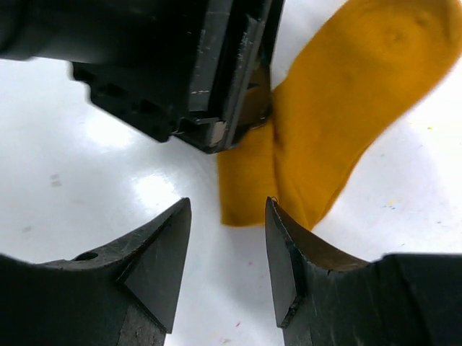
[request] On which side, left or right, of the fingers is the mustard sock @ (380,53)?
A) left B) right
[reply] B
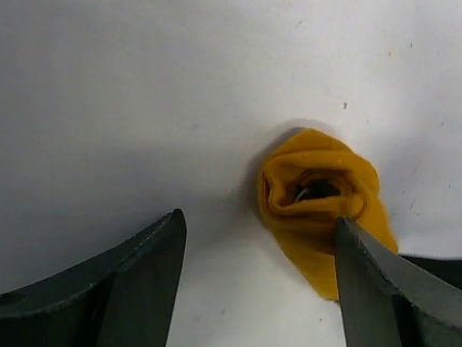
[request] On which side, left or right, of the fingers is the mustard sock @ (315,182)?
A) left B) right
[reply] B
